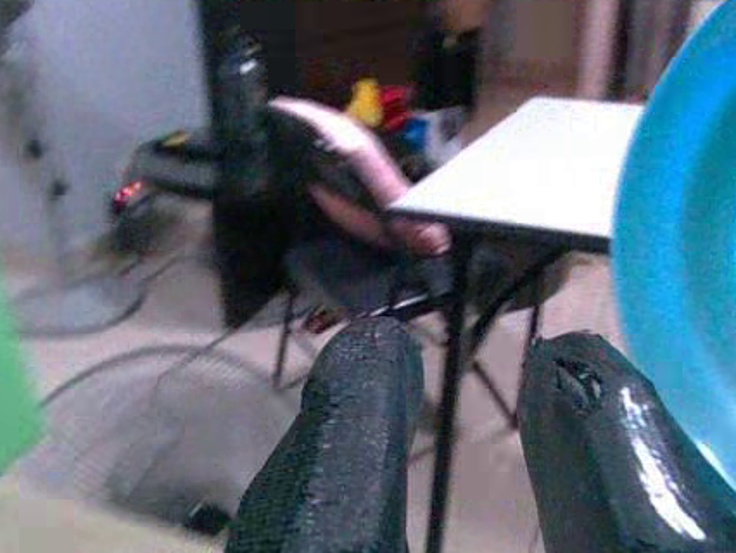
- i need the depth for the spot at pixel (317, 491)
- 6.5 centimetres
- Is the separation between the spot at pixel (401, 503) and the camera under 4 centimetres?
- No
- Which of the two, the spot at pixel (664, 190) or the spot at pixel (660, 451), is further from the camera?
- The spot at pixel (664, 190)
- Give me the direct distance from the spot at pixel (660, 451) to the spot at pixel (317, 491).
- 3.3 centimetres
